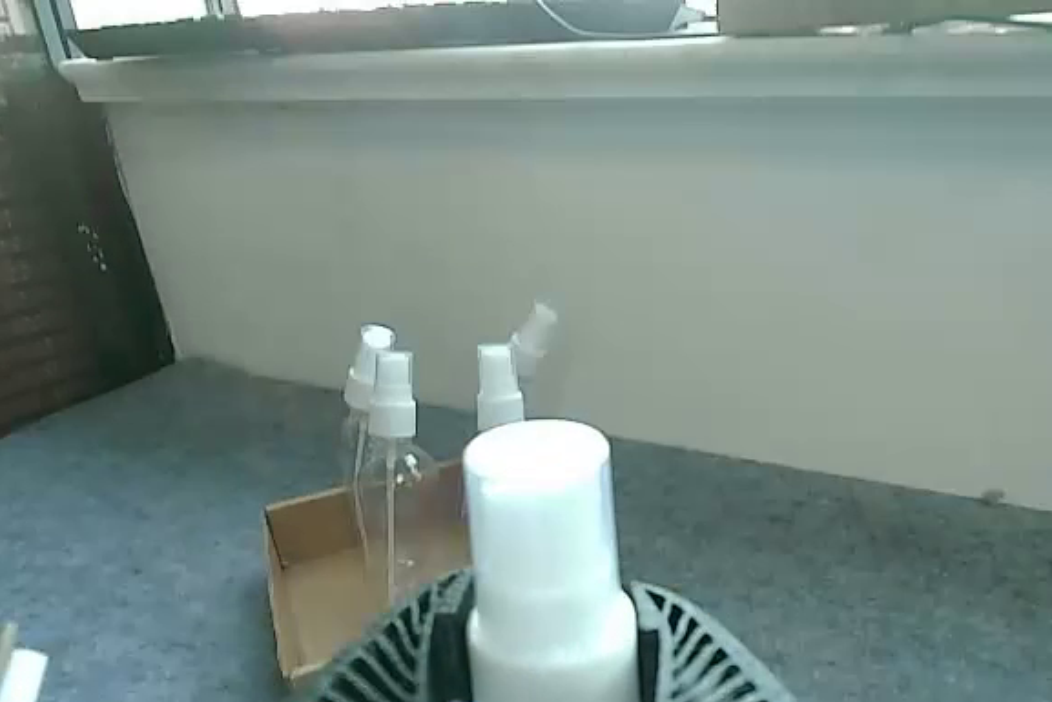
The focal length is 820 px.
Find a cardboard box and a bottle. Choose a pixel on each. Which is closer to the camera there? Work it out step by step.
Cardboard box: at (323, 600), depth ≈ 45.3 cm
Bottle: at (396, 478), depth ≈ 40.2 cm
Compare the depths: 40.2 < 45.3
Answer: bottle
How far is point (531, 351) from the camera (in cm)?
45.0
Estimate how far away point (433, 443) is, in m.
0.61
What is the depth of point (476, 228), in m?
0.58
